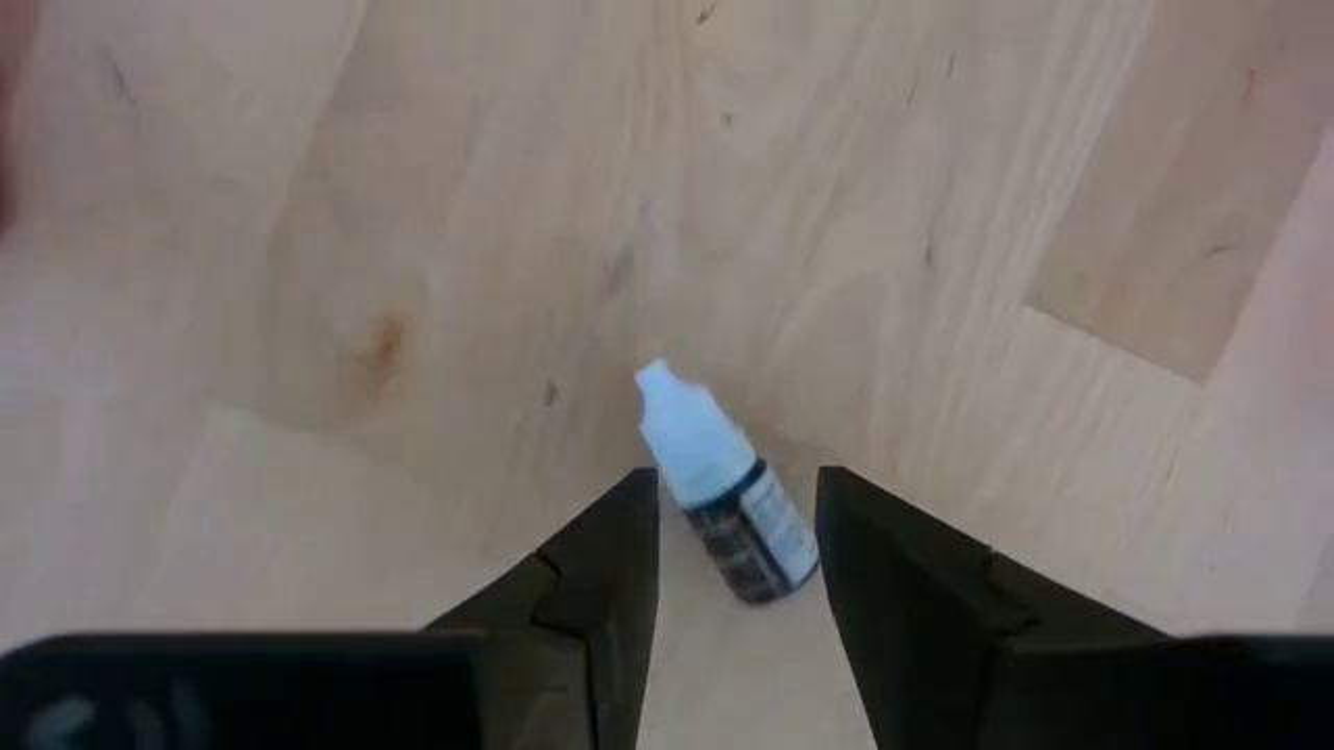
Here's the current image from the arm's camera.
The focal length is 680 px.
(1) Measure the bottle located at (734, 501) for me, longest side. Report lengths in cm. Number only.
Solution: 5.1
(2) How wide does the hand have to open to take the bottle located at (734, 501)? Report lengths in cm. Number only.
Solution: 1.7
(3) What distance is the bottle located at (734, 501) from the camera at? Report lengths in cm. Number only.
Solution: 12.1
